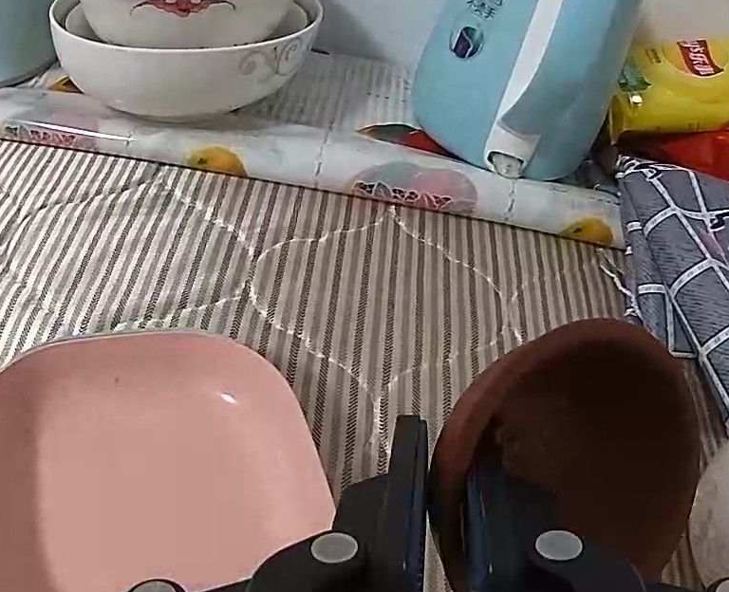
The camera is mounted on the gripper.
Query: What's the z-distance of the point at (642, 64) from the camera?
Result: Its depth is about 41.7 cm.
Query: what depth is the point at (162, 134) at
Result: It's 34.1 cm away.
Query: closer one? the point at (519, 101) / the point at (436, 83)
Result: The point at (519, 101) sits closer.
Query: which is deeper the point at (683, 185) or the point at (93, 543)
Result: The point at (683, 185), by depth.
